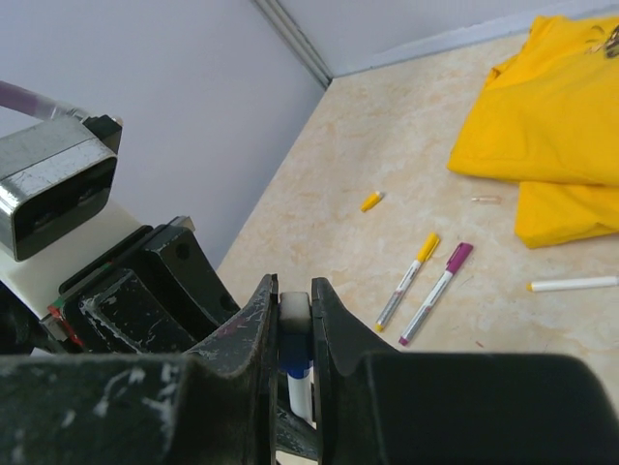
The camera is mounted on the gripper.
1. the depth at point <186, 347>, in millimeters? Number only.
161
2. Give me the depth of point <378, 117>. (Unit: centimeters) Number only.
70.2
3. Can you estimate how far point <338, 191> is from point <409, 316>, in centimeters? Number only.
28.5
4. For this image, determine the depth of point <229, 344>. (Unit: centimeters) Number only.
8.4
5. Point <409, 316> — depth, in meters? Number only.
0.449
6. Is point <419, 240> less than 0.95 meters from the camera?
Yes
